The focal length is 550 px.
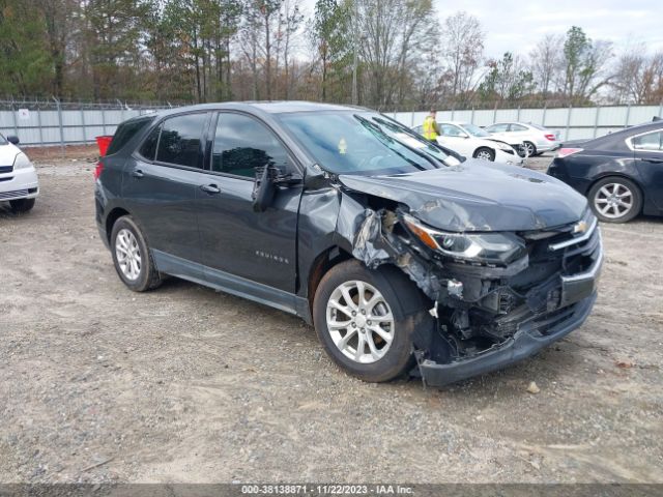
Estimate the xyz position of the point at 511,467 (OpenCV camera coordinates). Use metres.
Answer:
(0.90, 1.10, 2.73)

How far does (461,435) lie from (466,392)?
0.47 m

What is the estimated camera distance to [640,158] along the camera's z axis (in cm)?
801

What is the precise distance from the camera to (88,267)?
6.52m

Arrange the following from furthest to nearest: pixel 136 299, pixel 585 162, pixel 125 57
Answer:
pixel 125 57 → pixel 585 162 → pixel 136 299

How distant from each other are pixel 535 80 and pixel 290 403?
5414cm

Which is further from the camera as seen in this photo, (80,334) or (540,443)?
(80,334)

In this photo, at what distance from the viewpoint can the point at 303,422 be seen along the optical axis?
317 centimetres

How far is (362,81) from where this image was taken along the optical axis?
49.9 meters

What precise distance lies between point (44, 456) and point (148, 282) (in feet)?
8.55

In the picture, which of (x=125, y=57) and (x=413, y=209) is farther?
(x=125, y=57)

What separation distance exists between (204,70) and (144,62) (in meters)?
5.80

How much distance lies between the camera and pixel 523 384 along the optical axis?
11.5ft

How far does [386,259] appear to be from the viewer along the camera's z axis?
10.5 ft

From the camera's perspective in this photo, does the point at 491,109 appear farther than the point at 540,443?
Yes

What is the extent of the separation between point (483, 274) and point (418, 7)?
50.1m

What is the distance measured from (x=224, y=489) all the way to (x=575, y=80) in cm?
5464

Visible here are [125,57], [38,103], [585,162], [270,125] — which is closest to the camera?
[270,125]

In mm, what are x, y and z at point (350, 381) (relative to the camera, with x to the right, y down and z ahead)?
(127, 879, 3607)

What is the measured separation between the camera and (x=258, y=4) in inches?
1759

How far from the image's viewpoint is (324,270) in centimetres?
375

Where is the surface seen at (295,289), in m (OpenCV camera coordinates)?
(-0.25, 0.29, 3.90)

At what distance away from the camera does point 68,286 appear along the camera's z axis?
5820 millimetres
